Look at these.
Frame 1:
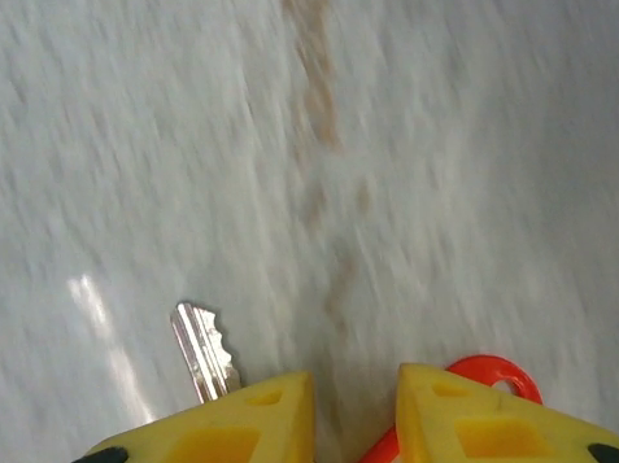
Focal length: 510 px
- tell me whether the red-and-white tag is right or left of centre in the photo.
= right
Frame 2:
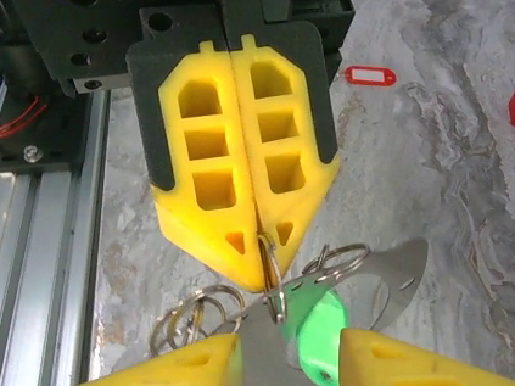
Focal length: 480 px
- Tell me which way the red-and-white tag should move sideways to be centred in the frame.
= left
